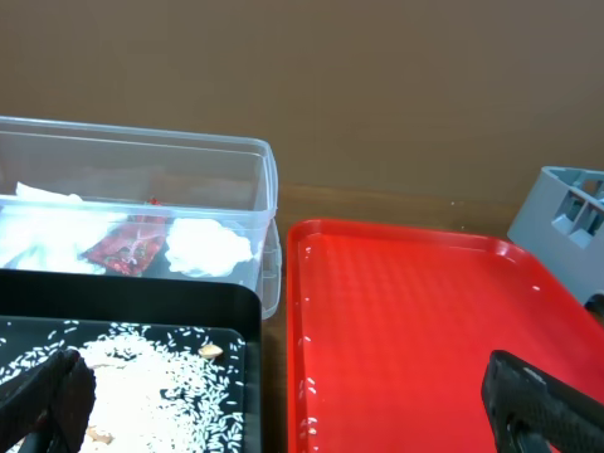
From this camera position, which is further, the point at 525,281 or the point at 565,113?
the point at 565,113

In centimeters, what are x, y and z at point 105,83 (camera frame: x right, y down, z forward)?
(-26.5, -19.2, 53.9)

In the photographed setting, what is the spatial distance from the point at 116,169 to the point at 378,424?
14.97 inches

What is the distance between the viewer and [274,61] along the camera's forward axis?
21.47 inches

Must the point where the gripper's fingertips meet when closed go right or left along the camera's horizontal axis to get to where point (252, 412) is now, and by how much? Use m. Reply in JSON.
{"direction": "left", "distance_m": 0.029}

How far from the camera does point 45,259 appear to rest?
0.32 metres

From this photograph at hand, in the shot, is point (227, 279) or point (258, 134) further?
point (258, 134)

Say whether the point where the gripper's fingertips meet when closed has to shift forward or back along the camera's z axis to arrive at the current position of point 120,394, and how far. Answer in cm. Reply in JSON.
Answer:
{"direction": "forward", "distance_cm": 17.3}

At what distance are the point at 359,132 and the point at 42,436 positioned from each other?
0.57 metres

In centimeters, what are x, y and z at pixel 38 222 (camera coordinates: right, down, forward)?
(-19.4, -0.3, 29.2)

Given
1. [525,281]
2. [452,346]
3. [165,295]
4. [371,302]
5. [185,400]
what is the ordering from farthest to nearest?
1. [525,281]
2. [371,302]
3. [452,346]
4. [165,295]
5. [185,400]

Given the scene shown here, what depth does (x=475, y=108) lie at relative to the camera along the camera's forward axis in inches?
23.58

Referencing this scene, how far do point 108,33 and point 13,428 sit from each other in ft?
1.83

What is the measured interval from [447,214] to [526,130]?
0.584ft

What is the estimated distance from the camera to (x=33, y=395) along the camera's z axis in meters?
0.07

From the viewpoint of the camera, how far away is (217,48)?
531mm

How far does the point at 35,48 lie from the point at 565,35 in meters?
0.70

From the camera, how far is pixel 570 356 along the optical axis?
14.49 inches

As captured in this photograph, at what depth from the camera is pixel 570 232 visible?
1.537 feet

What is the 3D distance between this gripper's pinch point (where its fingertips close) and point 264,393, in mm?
216

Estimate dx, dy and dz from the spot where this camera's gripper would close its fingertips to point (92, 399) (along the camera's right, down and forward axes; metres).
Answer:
(-0.046, 0.007, 0.000)

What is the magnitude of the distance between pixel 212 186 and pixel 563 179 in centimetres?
44.9

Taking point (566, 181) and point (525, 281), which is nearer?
point (525, 281)

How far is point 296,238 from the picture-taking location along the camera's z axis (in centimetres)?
47.3

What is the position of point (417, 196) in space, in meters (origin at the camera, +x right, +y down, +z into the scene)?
(0.181, -0.047, 0.650)

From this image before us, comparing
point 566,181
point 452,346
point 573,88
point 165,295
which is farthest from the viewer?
point 573,88

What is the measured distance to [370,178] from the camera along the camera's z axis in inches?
25.07
